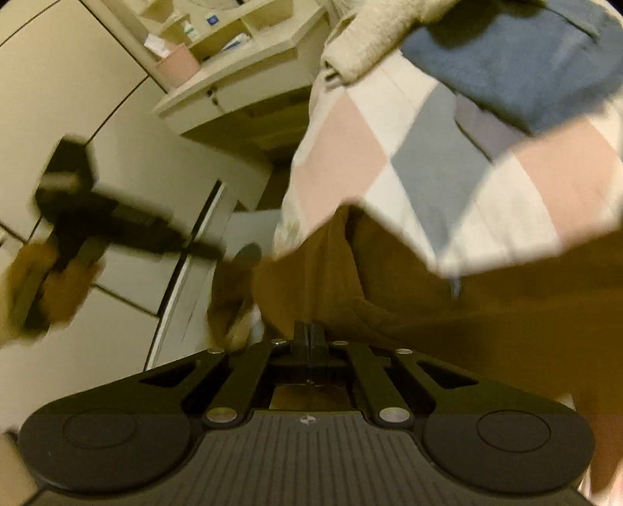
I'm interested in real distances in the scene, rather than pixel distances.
How long would a straight line from the spot at pixel (162, 349) to the spot at pixel (368, 198) be?
113.7 cm
I'd like to know the distance between the spot at pixel (276, 86) and the spot at pixel (228, 467).
81.9 cm
Of the spot at pixel (541, 227) and the spot at pixel (491, 144), which sits deeper in the scene?
the spot at pixel (491, 144)
How far from the camera would you say the spot at pixel (228, 467) is?
4.1 cm
Camera distance of the spot at pixel (331, 364)?
9.4 cm
Give me the range from the camera to the spot at pixel (368, 198).
31.1 cm
Give me the depth of the spot at pixel (162, 349).
109.7 cm
Depth estimate for the spot at pixel (276, 86), please.
67.2 cm
